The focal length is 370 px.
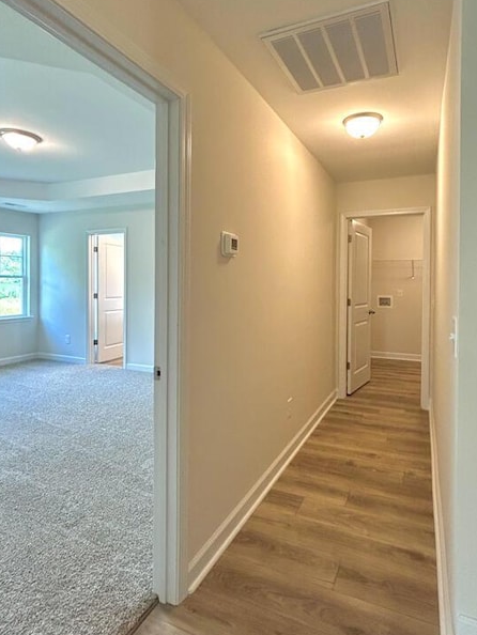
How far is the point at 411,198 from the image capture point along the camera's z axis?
3758 mm

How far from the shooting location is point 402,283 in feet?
20.2

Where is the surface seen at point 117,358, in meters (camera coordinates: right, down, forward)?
(-2.09, 0.67, 6.75)

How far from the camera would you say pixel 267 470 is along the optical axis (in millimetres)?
2500

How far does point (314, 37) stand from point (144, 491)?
108 inches

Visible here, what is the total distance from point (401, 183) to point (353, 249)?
89 centimetres

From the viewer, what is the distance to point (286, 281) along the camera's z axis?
2.73m

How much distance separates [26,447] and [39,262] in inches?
165

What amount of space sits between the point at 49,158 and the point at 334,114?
3378mm

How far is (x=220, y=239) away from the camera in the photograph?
1819mm

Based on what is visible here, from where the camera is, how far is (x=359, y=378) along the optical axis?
4.54 metres

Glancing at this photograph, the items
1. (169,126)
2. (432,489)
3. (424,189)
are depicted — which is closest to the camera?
(169,126)

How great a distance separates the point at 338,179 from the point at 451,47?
2487 millimetres

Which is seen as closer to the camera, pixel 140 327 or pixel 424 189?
pixel 424 189

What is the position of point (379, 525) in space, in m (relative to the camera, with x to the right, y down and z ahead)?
(0.77, 1.11, 2.06)

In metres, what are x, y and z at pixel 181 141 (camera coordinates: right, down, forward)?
(-0.23, -0.73, 1.48)

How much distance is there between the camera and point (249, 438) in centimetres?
226

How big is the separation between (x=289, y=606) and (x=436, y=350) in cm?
204

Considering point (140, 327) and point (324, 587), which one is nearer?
point (324, 587)

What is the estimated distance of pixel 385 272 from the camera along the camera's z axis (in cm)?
630

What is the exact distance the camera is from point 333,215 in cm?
400

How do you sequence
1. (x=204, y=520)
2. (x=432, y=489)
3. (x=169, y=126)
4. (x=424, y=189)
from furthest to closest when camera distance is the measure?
(x=424, y=189)
(x=432, y=489)
(x=204, y=520)
(x=169, y=126)

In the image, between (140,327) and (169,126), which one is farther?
(140,327)
